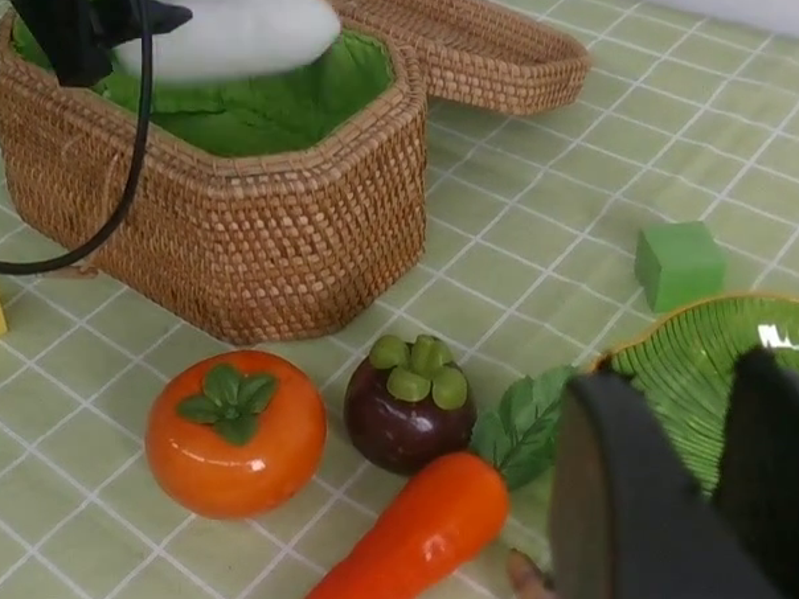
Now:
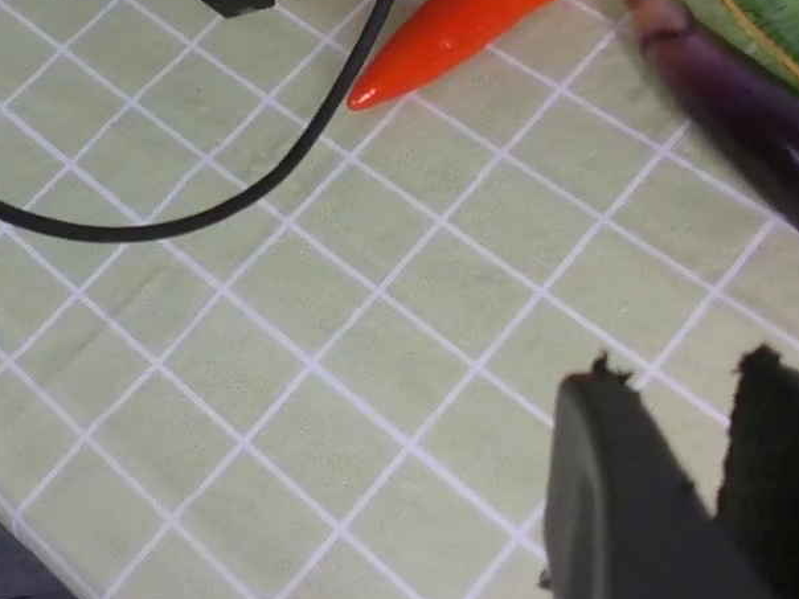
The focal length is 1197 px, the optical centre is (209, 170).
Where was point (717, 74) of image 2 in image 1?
out of view
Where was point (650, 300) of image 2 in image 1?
out of view
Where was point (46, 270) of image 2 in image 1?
out of view
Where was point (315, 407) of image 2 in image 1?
out of view
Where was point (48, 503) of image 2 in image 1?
out of view
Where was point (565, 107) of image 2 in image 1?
out of view
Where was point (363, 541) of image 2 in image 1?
out of view
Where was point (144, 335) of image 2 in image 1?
out of view
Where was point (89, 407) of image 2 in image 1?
out of view
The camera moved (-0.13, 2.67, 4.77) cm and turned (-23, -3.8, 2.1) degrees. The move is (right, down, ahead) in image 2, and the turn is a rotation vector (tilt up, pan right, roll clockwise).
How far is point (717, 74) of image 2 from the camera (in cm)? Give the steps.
In image 1: out of view, so can't triangulate
Estimated depth ~ 46.1 cm
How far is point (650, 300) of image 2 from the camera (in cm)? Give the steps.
In image 1: out of view, so can't triangulate
Estimated depth ~ 45.5 cm
